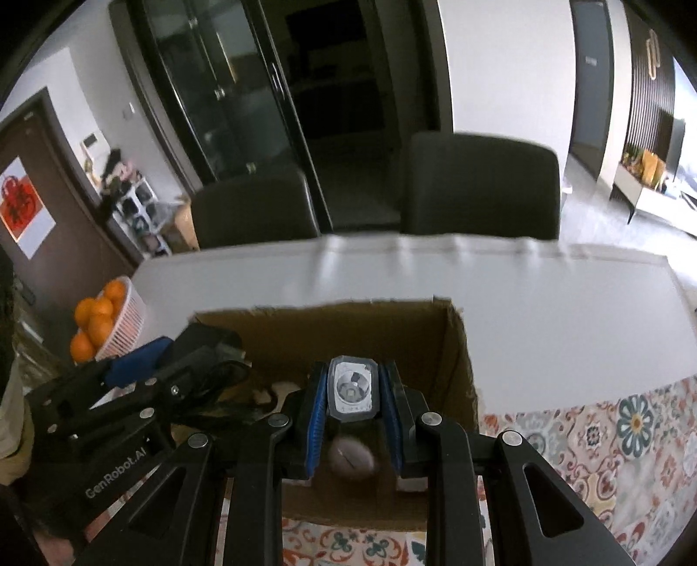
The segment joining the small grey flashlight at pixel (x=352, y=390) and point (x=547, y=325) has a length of 33.2 centimetres.
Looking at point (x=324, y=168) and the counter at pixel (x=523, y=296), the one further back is point (x=324, y=168).
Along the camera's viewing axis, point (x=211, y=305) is 45.5 centimetres out.
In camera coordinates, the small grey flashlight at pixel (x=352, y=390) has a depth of 10.2 centimetres.
